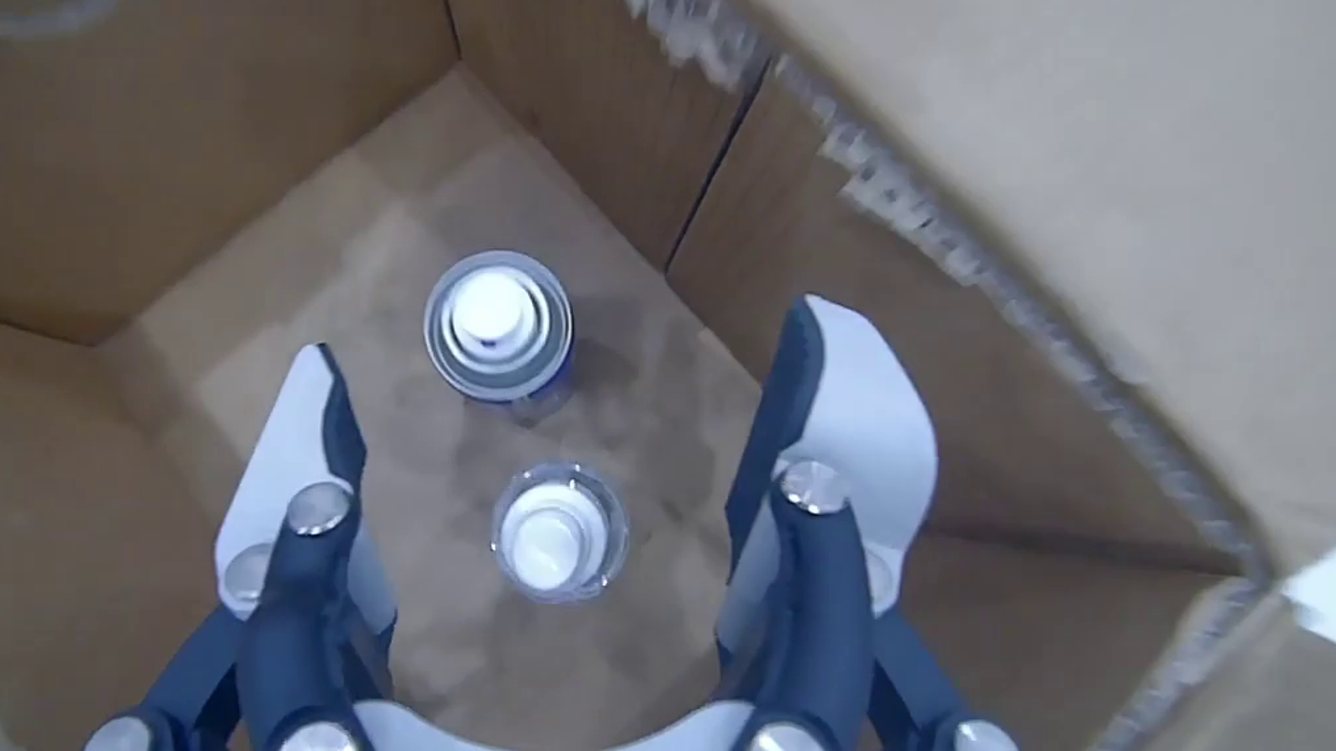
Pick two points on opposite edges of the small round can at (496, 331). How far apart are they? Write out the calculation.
Physical size ~ 4.2 cm
Opposite edges: (424, 323), (572, 341)
Apparent size = sqrt((572 - 424)**2 + (341 - 323)**2) = 149 px
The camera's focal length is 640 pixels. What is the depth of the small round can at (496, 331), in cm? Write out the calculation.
Depth = focal length * physical size / apparent size = 640 * 4.2 / 149 = 18.0 cm
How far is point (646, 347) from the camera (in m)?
0.276
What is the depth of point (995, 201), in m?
0.123
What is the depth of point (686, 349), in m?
0.275
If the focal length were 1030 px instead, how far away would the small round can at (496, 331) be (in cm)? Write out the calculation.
Depth = focal length * physical size / apparent size = 1030 * 4.2 / 149 = 29.0 cm
